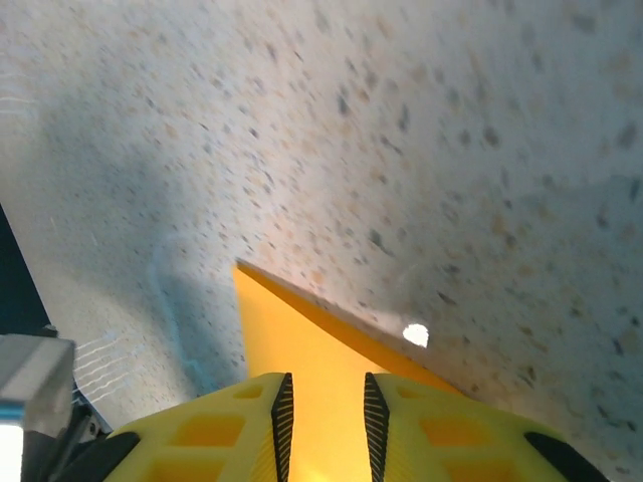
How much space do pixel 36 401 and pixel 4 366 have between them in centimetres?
1.6

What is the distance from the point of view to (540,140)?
0.205 feet

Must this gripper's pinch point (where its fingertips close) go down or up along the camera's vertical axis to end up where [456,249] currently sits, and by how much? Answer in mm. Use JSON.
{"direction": "up", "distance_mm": 34}

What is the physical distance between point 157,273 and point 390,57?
0.173 m

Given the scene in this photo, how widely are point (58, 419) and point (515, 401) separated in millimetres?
160

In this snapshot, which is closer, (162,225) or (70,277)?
(162,225)

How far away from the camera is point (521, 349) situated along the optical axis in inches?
3.01

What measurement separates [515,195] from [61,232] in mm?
387

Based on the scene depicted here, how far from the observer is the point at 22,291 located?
633 mm

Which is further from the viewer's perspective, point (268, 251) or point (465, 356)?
point (268, 251)

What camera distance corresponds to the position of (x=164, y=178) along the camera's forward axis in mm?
163

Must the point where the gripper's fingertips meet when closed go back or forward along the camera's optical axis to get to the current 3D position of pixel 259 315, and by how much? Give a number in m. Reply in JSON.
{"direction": "forward", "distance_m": 0.050}

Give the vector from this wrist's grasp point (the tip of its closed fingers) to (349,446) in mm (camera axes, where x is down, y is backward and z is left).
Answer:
(33, -37, -7)

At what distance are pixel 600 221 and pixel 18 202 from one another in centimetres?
58.1

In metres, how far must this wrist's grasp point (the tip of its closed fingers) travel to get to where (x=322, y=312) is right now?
0.029

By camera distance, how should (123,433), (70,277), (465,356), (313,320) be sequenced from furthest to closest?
(70,277) > (313,320) > (465,356) > (123,433)

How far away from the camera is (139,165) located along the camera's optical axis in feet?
0.580

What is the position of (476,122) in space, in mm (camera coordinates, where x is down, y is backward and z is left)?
(-22, -68, -27)

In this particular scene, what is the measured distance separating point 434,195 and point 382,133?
0.057 feet

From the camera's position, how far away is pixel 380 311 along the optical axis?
100mm

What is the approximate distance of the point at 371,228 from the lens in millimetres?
93

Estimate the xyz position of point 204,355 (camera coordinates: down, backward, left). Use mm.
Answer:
(56, -199, 60)

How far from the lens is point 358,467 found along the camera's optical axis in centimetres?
13.1

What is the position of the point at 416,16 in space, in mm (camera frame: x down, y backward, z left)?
(-41, -70, -17)

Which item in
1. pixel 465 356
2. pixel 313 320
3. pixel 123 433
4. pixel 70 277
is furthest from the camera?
pixel 70 277

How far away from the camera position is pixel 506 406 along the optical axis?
8.3 centimetres

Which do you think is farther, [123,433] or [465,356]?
[465,356]
